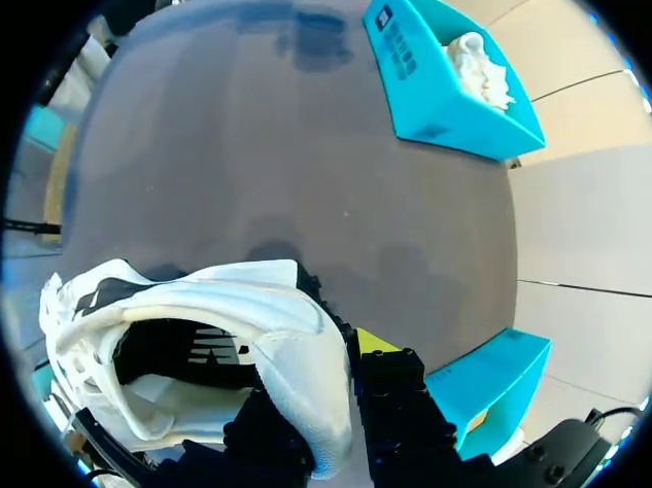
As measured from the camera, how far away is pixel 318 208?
0.267m

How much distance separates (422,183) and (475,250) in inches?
6.50

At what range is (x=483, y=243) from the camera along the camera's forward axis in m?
0.336

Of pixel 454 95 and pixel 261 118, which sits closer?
pixel 454 95

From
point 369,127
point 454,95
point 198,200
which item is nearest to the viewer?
point 454,95

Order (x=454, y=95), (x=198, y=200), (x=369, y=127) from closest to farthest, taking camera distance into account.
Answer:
1. (x=454, y=95)
2. (x=198, y=200)
3. (x=369, y=127)

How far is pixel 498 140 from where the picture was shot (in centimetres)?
25.1

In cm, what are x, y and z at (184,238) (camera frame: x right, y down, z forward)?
(-17.7, -0.8, 23.0)

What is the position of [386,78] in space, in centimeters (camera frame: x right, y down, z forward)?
(9.5, -27.8, 27.5)

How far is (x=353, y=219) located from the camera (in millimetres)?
277

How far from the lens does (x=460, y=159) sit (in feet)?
1.063

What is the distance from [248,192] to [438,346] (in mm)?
381

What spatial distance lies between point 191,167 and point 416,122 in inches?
12.01

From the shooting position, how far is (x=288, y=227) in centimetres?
25.9

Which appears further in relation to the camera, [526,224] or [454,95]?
[526,224]

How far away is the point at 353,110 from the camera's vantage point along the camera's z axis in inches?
10.94

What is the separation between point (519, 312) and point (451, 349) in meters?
0.260

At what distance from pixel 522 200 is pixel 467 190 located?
7.99 inches

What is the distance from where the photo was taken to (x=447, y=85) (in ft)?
0.551

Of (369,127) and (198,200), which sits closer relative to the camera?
(198,200)

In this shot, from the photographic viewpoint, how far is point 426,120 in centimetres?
23.1

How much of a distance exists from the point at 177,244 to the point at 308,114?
0.243 metres

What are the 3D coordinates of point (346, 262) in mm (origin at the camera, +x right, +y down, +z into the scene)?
(26, 23, 275)
